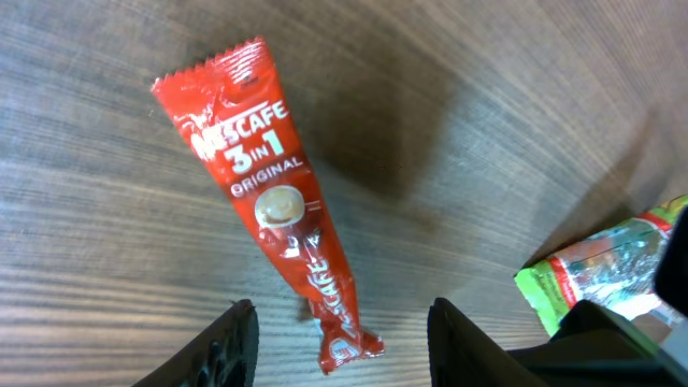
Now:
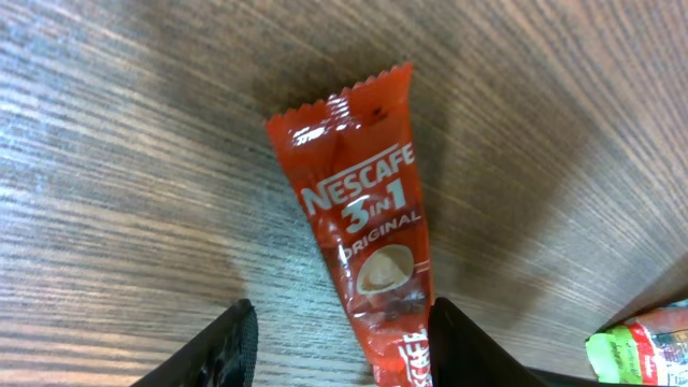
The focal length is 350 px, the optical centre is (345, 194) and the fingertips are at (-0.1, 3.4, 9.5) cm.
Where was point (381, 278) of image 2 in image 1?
[279, 214]
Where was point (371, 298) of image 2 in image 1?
[274, 231]
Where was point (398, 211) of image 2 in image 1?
[279, 156]
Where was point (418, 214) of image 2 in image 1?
[300, 160]
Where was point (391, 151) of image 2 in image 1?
[262, 107]
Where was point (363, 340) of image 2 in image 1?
[282, 269]
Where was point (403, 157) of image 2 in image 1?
[274, 112]
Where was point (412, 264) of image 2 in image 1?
[303, 203]
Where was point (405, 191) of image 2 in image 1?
[281, 141]
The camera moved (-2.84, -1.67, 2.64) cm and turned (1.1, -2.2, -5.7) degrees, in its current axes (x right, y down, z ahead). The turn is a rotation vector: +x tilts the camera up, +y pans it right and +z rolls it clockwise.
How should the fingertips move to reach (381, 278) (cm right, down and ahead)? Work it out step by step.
In image 1: (279, 214)
Lens distortion: small
Without the rotation = (279, 214) rotated by (-1.1, 2.2, 5.7) degrees = (291, 215)
Shift in x = 291 - 381 = -90 px
Pixels from centre = 291 - 345 = -54 px
Depth = (focal length * move right - pixels from centre * move ahead) / shift = (350 * (-2.84) - (-54) * 2.64) / (-90) = (-994 - (-142.56)) / (-90) = -851.44 / (-90) = 9.5 cm
Right of the camera = (x - centre x) * depth / focal length = (381 - 345) * 9.5 / 350 = 1.0 cm
Down from the camera = (y - centre y) * depth / focal length = (278 - 194) * 9.5 / 350 = 2.3 cm
From the fingertips = (right, down, depth) - fingertips = (1.0, 2.3, 9.5) - (-0.1, 3.4, 9.5) = (1.1, -1.1, 0.0) cm
Is that point where the fingertips would close? maybe
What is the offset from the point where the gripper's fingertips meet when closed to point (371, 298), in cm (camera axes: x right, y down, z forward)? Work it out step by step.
In image 1: (274, 231)
Lens distortion: small
Without the rotation = (274, 231) rotated by (-1.1, 2.2, 5.7) degrees = (284, 231)
Shift in x = 284 - 371 = -87 px
Pixels from centre = 284 - 345 = -61 px
Depth = (focal length * move right - pixels from centre * move ahead) / shift = (350 * (-2.84) - (-61) * 2.64) / (-87) = (-994 - (-161.04)) / (-87) = -832.96 / (-87) = 9.6 cm
Right of the camera = (x - centre x) * depth / focal length = (371 - 345) * 9.6 / 350 = 0.7 cm
Down from the camera = (y - centre y) * depth / focal length = (298 - 194) * 9.6 / 350 = 2.9 cm
From the fingertips = (right, down, depth) - fingertips = (0.7, 2.9, 9.6) - (-0.1, 3.4, 9.5) = (0.8, -0.5, 0.1) cm
Is that point where the fingertips would close? yes
